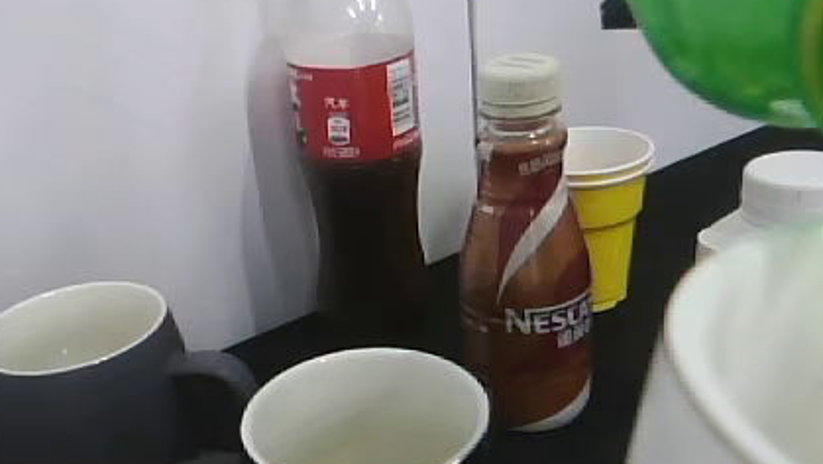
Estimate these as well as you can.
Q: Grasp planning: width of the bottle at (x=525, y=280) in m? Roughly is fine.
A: 0.05m
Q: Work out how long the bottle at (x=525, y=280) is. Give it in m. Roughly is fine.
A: 0.15m
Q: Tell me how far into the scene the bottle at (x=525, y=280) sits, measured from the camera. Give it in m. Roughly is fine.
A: 0.39m
